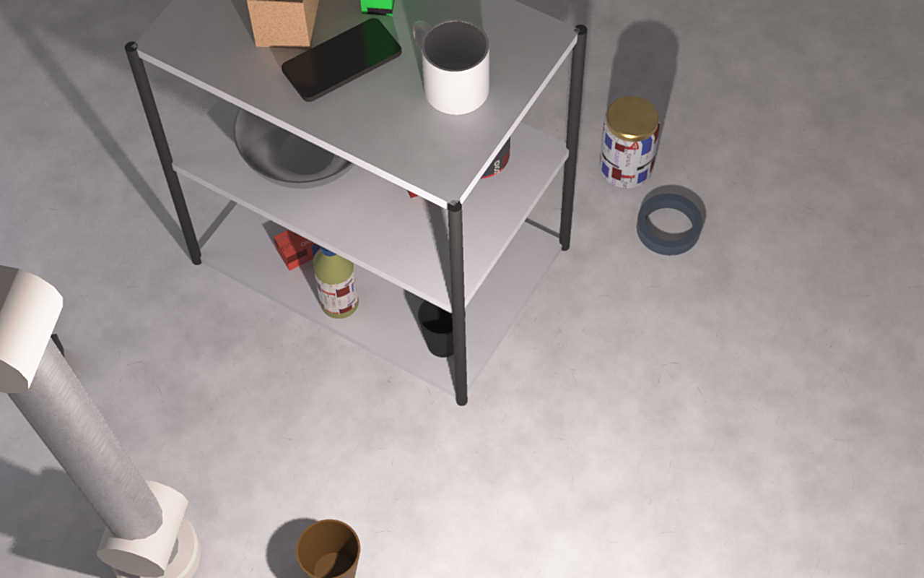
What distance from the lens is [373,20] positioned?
78.24 inches

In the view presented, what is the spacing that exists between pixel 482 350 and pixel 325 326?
9.51 inches

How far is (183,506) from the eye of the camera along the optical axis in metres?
2.103

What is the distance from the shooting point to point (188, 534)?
2.163 metres

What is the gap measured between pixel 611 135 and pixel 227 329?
2.143ft

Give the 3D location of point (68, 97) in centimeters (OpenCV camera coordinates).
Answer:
(-65.2, -31.6, 259.3)

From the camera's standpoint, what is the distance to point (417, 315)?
7.729 ft

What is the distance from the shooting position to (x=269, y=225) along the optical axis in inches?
96.10

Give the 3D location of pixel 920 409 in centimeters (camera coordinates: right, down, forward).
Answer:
(66.7, 17.5, 228.0)

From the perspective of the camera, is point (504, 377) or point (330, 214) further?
point (504, 377)

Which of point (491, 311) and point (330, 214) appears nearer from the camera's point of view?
point (330, 214)

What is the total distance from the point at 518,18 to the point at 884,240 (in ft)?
2.538

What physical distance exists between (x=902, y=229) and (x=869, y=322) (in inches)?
7.12

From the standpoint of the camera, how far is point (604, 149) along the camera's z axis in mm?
2431

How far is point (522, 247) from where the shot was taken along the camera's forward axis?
7.918ft

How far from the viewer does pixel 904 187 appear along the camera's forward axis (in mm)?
2477
